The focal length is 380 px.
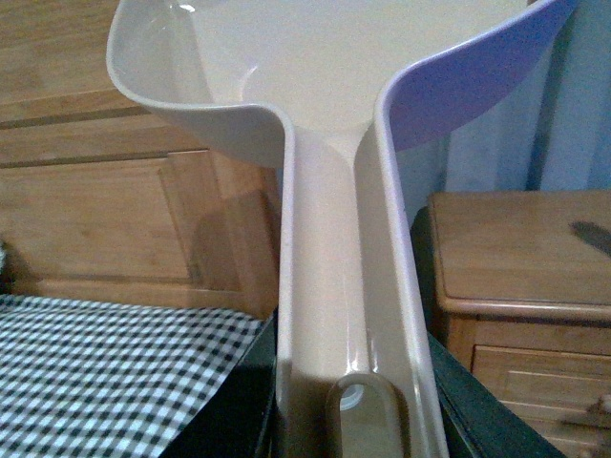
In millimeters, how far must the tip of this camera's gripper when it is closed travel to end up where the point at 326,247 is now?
18

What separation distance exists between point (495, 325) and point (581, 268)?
6.08 inches

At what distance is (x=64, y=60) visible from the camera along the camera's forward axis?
54.4cm

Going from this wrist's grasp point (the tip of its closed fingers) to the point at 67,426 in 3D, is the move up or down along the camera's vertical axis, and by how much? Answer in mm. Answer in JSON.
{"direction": "down", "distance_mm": 212}

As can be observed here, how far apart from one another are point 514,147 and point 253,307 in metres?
0.595

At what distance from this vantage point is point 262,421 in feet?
0.207

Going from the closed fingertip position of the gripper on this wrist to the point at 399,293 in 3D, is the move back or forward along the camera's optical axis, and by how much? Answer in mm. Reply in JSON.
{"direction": "back", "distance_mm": 27}

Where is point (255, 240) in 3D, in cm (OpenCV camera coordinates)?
(-7.5, 1.1, 57.5)

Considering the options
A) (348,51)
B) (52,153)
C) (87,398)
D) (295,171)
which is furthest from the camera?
(52,153)

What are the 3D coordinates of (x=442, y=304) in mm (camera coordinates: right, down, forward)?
(190, 98, 524)

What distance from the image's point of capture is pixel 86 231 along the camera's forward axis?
0.659 meters

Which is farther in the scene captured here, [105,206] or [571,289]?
[105,206]

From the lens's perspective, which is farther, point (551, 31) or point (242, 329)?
point (242, 329)

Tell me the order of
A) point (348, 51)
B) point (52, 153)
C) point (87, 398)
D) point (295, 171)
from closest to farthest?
1. point (295, 171)
2. point (348, 51)
3. point (87, 398)
4. point (52, 153)

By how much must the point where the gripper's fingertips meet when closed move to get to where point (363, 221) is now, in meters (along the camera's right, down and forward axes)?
(0.007, -0.025, 0.005)

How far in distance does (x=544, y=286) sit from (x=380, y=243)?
53.2 centimetres

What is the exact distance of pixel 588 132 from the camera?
708 mm

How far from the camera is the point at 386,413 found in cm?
7.3

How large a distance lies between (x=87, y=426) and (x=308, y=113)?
0.468m

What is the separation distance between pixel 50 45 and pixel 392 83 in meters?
0.621

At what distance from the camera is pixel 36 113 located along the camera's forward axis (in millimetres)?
572

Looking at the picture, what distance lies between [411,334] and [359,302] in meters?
0.029

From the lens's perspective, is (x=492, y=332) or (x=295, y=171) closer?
(x=295, y=171)

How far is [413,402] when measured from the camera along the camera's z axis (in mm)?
68

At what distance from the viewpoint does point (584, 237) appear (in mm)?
603

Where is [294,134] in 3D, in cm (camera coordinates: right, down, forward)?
(-0.3, -2.8, 10.6)

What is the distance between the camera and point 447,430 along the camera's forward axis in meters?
0.066
